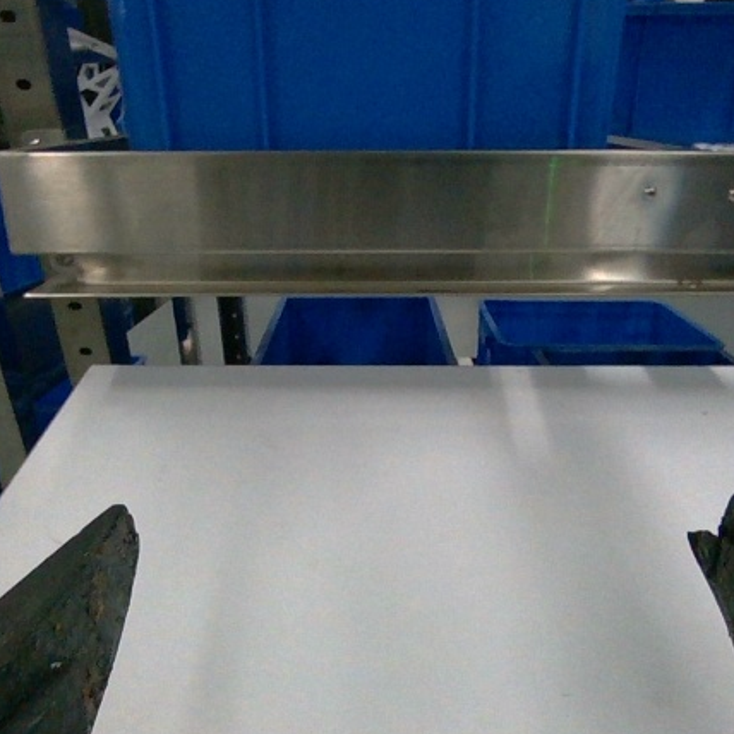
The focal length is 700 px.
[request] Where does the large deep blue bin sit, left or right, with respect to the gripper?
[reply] Left.
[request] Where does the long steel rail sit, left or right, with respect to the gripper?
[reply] Right.
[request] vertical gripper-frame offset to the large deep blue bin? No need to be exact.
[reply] 22 mm up.
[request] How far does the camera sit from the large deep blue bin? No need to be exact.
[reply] 442 mm.
